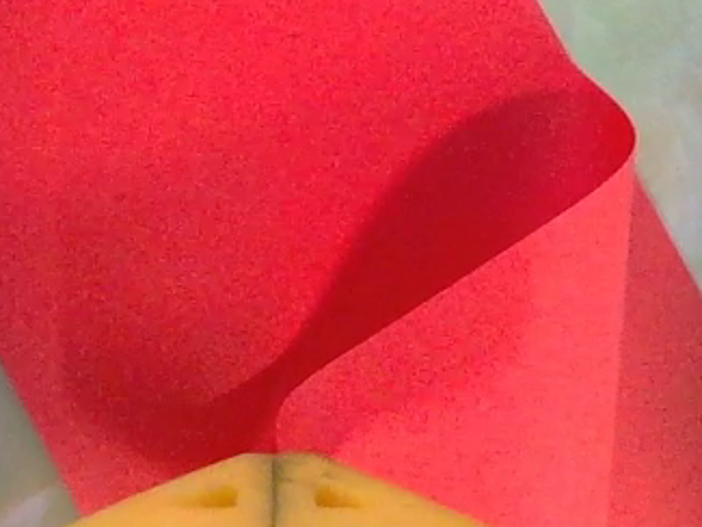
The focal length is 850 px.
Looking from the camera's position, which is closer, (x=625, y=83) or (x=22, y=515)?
(x=22, y=515)

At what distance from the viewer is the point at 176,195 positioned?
106 mm

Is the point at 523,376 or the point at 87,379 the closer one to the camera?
the point at 87,379

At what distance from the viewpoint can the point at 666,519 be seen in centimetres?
13.2

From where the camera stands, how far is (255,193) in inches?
4.37

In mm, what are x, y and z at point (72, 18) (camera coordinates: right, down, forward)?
(-36, -31, 104)

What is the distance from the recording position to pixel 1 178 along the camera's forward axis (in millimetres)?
98

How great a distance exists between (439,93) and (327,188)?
24 mm

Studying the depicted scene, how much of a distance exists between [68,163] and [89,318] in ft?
0.06

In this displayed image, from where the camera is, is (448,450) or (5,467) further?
(448,450)

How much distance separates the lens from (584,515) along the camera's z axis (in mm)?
125

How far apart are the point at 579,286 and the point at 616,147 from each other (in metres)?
0.02

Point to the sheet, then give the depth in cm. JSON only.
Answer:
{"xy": [160, 31], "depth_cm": 10.8}

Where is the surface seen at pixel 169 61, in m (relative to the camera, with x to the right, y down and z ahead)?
(-0.024, -0.027, 0.108)

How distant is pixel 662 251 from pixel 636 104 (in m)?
0.03

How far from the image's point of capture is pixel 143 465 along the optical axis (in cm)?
10.2

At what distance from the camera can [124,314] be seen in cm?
10.2

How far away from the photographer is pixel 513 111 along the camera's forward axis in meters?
0.13
